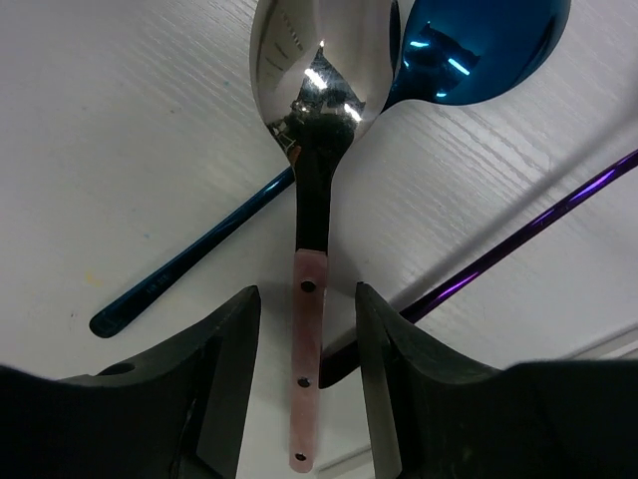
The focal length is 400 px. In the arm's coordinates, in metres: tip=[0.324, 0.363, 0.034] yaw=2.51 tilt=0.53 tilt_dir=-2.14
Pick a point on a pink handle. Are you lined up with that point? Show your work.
Pink handle: pixel (307, 328)
Where the gripper would land: (307, 293)
Error right in the picture ≈ 0.000 m
Error up in the picture ≈ -0.011 m
Picture right, in the arm's axes = (cos(yaw), sin(yaw)) = (cos(2.51), sin(2.51)) = (-0.807, 0.590)
Picture up, in the arm's axes = (-sin(yaw), cos(yaw)) = (-0.590, -0.807)
Move = error right * picture right + error up * picture up = 0.000 * (-0.807, 0.590) + (-0.011) * (-0.590, -0.807) = (0.006, 0.009) m
New position = tip + move = (0.324, 0.363) + (0.006, 0.009) = (0.330, 0.372) m
Length of the move = sqrt(0.006^2 + 0.009^2) = 0.011 m
Lined up (within 0.02 m)? 0.011 < 0.02, so yes
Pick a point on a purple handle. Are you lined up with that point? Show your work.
Purple handle: pixel (518, 236)
Where the gripper would land: (307, 293)
Error right in the picture ≈ 0.075 m
Error up in the picture ≈ 0.023 m
Picture right, in the arm's axes = (cos(yaw), sin(yaw)) = (cos(2.51), sin(2.51)) = (-0.807, 0.590)
Picture up, in the arm's axes = (-sin(yaw), cos(yaw)) = (-0.590, -0.807)
Move = error right * picture right + error up * picture up = 0.075 * (-0.807, 0.590) + 0.023 * (-0.590, -0.807) = (-0.074, 0.026) m
New position = tip + move = (0.324, 0.363) + (-0.074, 0.026) = (0.250, 0.389) m
Length of the move = sqrt((-0.074)^2 + 0.026^2) = 0.078 m
Lined up (within 0.02 m)? 0.078 >= 0.02, so no
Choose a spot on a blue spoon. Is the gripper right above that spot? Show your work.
Blue spoon: pixel (469, 45)
Where the gripper would land: (307, 293)
Error right in the picture ≈ 0.048 m
Error up in the picture ≈ 0.083 m
Picture right, in the arm's axes = (cos(yaw), sin(yaw)) = (cos(2.51), sin(2.51)) = (-0.807, 0.590)
Picture up, in the arm's axes = (-sin(yaw), cos(yaw)) = (-0.590, -0.807)
Move = error right * picture right + error up * picture up = 0.048 * (-0.807, 0.590) + 0.083 * (-0.590, -0.807) = (-0.088, -0.039) m
New position = tip + move = (0.324, 0.363) + (-0.088, -0.039) = (0.236, 0.324) m
Length of the move = sqrt((-0.088)^2 + (-0.039)^2) = 0.096 m
Lined up (within 0.02 m)? 0.096 >= 0.02, so no
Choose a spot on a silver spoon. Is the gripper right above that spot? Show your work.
Silver spoon: pixel (317, 80)
Where the gripper would land: (307, 293)
Error right in the picture ≈ 0.005 m
Error up in the picture ≈ 0.074 m
Picture right, in the arm's axes = (cos(yaw), sin(yaw)) = (cos(2.51), sin(2.51)) = (-0.807, 0.590)
Picture up, in the arm's axes = (-sin(yaw), cos(yaw)) = (-0.590, -0.807)
Move = error right * picture right + error up * picture up = 0.005 * (-0.807, 0.590) + 0.074 * (-0.590, -0.807) = (-0.048, -0.057) m
New position = tip + move = (0.324, 0.363) + (-0.048, -0.057) = (0.276, 0.306) m
Length of the move = sqrt((-0.048)^2 + (-0.057)^2) = 0.075 m
Lined up (within 0.02 m)? 0.075 >= 0.02, so no
